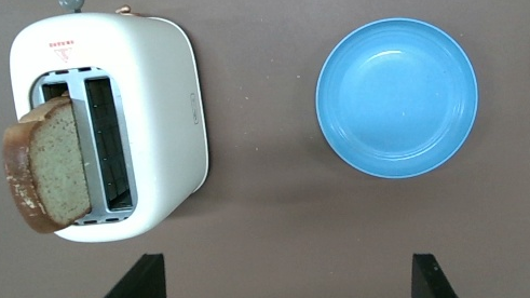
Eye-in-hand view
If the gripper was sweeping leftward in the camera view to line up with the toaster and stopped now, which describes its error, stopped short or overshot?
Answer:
stopped short
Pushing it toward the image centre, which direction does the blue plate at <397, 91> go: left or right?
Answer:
left
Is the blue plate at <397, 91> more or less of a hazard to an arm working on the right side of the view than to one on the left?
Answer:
more
